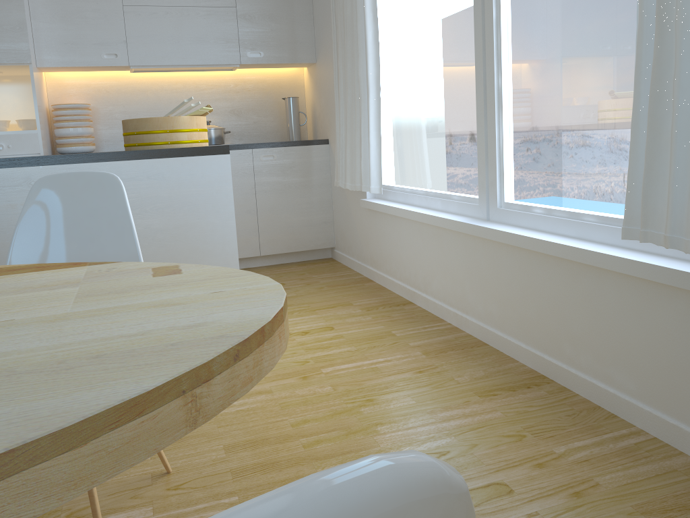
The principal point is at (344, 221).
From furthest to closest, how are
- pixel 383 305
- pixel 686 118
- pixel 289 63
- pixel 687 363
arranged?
pixel 289 63 > pixel 383 305 > pixel 687 363 > pixel 686 118

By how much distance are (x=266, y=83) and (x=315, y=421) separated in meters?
3.53

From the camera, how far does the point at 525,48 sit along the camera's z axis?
238 cm

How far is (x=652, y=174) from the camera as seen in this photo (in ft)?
5.22

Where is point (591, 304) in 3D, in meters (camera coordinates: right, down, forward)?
(0.84, 0.28, 2.03)

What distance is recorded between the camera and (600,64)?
6.59 ft

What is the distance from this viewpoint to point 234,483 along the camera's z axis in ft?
5.55

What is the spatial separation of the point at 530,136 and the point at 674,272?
92 centimetres

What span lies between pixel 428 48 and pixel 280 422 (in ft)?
6.72

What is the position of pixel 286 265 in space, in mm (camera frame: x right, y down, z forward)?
(-457, 341, 4625)

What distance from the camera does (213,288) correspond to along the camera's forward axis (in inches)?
37.5

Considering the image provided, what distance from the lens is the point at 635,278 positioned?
1839 millimetres

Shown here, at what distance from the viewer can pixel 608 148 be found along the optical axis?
2.02m

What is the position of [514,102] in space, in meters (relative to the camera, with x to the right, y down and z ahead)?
(0.71, -0.49, 2.48)

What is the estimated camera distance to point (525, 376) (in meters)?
2.30

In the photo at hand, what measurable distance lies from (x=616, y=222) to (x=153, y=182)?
1801 mm

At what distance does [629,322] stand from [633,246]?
240mm

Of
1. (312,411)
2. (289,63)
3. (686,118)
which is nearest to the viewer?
(686,118)

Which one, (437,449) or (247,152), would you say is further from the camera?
(247,152)

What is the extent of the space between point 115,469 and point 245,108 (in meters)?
4.61

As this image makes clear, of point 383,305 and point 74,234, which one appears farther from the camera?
point 383,305

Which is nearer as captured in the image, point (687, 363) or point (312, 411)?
point (687, 363)

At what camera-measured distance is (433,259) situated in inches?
123
